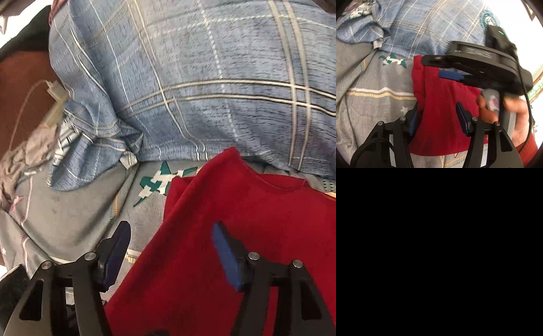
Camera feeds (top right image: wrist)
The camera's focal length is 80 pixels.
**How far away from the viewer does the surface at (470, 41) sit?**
Roughly 25.9 centimetres.

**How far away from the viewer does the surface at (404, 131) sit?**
Roughly 6.1 centimetres.

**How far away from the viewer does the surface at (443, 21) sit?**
Roughly 20.0 centimetres.

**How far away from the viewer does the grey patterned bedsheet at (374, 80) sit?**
Roughly 13.2 centimetres.

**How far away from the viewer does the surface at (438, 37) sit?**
Roughly 22.7 centimetres.

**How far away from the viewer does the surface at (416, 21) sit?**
Roughly 18.3 centimetres.

